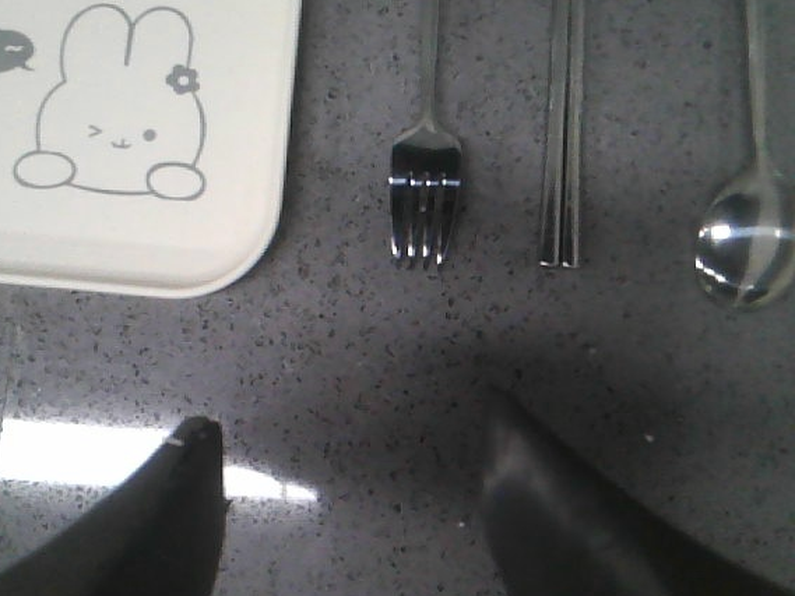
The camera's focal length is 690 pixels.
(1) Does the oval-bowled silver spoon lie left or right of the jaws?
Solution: Right.
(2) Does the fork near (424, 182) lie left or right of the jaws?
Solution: Right.
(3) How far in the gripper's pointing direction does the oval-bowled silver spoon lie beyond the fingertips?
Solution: Approximately 134 mm.
